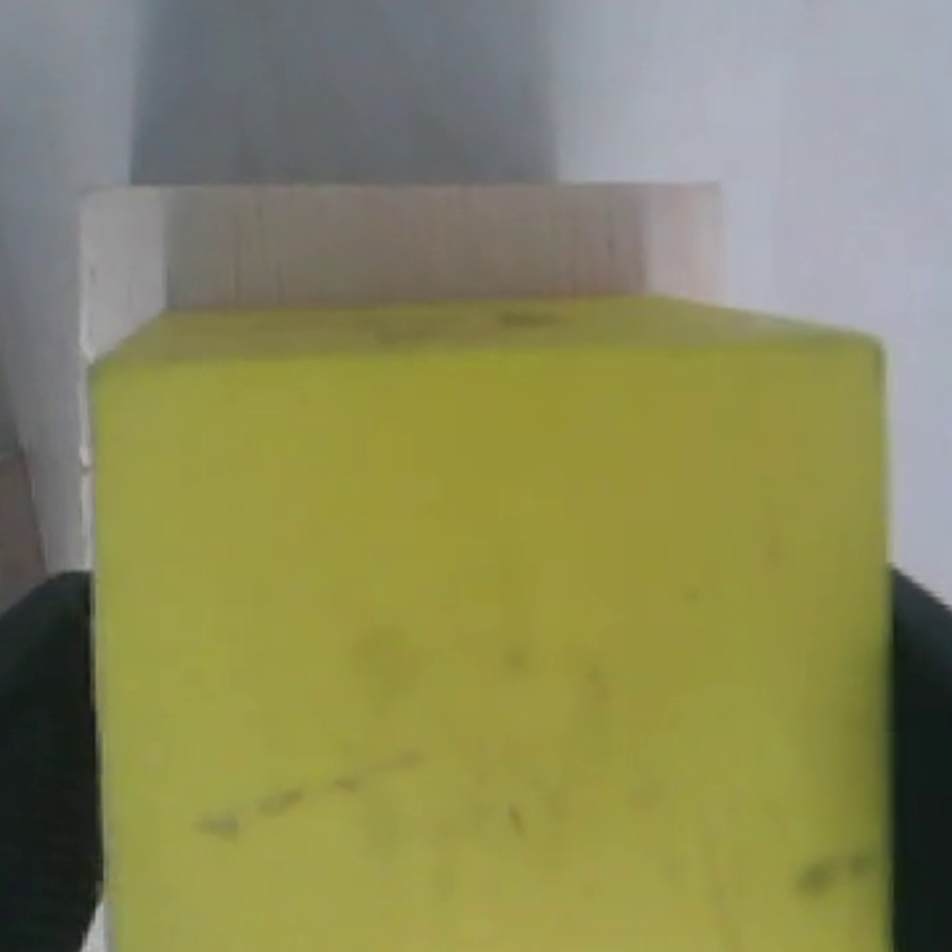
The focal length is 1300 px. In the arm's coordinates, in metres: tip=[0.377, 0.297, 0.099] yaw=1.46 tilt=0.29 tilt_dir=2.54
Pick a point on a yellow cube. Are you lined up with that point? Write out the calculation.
Yellow cube: pixel (494, 600)
Where the gripper would land: (469, 665)
Gap right in the image ≈ -0.004 m
Gap up in the image ≈ 0.017 m
Image right, in the arm's axes = (cos(yaw), sin(yaw)) = (cos(1.46), sin(1.46)) = (0.111, 0.994)
Image up, in the arm's axes = (-sin(yaw), cos(yaw)) = (-0.994, 0.111)
Move = gap right × image right + gap up × image up = -0.004 × (0.111, 0.994) + 0.017 × (-0.994, 0.111) = (-0.017, -0.002) m
New position = tip + move = (0.377, 0.297) + (-0.017, -0.002) = (0.360, 0.295) m
Distance to move = √((-0.017)² + (-0.002)²) = 0.017 m
Lined up (within 0.02 m)? 0.017 < 0.02, so yes
